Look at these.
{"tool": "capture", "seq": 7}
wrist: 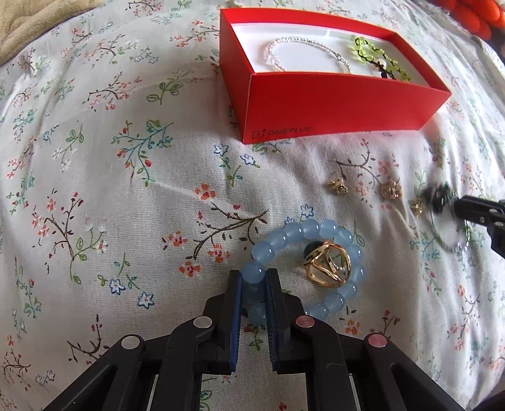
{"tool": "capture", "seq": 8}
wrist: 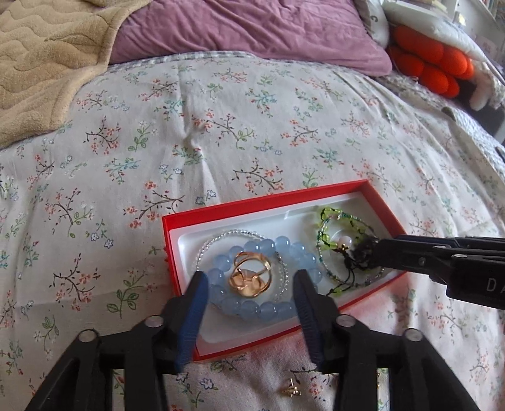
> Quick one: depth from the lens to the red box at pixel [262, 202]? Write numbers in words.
Seven inches
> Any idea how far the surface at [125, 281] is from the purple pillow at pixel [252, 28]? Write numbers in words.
Twenty-two inches
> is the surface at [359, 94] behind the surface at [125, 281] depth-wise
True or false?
True
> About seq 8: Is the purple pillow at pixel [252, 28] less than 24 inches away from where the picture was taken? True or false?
True
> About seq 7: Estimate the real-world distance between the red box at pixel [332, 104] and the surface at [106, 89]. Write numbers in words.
Eight inches
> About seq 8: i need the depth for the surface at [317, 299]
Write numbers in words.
Four inches
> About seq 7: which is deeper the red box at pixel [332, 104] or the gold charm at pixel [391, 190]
The gold charm
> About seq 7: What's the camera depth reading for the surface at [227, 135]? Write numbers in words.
Six inches
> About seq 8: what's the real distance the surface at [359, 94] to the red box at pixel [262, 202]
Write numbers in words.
Fourteen inches
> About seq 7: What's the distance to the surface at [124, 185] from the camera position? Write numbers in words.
Five inches
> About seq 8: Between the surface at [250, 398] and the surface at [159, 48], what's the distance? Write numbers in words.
Twenty-four inches
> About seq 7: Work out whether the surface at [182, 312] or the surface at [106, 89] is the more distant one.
The surface at [106, 89]
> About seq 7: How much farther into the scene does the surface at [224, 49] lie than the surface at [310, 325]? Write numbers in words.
Three inches
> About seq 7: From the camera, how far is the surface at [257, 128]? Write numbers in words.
Five inches
